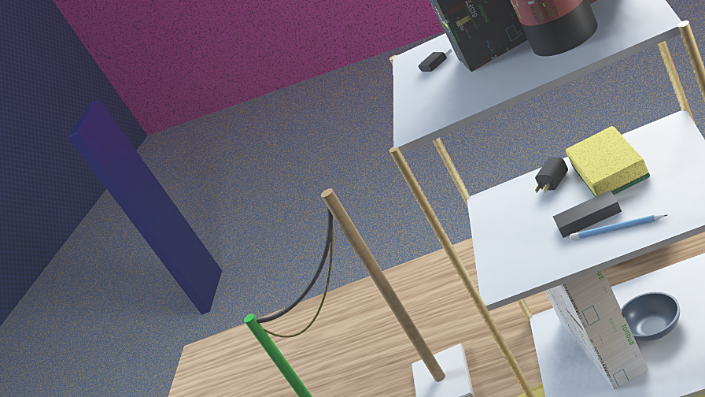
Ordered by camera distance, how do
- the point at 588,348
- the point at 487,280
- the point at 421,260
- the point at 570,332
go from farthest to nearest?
the point at 421,260 → the point at 570,332 → the point at 588,348 → the point at 487,280

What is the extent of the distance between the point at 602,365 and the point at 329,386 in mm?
515

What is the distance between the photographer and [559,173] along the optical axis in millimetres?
1247

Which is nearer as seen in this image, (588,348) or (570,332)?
(588,348)

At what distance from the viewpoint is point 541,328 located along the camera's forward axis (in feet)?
4.65

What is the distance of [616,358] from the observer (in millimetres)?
1226

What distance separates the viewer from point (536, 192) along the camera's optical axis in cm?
124.3

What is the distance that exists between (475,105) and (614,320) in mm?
388

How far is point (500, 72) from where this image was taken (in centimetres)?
103.6

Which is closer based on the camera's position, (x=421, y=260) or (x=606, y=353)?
(x=606, y=353)

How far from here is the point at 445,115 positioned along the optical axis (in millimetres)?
1016

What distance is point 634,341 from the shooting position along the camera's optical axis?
1221 millimetres

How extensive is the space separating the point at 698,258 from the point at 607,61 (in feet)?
1.79

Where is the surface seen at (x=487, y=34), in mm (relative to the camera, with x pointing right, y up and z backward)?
(156, 189, -1057)

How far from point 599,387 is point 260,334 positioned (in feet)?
1.62

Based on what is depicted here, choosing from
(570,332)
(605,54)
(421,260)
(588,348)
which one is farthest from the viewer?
(421,260)

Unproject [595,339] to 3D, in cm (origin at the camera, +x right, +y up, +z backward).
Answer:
(31.9, -18.5, -120.5)

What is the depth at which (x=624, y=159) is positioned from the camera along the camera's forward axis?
117.5cm

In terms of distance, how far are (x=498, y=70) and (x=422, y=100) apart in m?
0.10

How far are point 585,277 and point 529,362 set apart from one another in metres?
0.27

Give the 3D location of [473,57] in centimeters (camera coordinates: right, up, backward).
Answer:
(14.0, 16.4, -106.6)

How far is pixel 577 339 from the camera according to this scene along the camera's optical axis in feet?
4.37
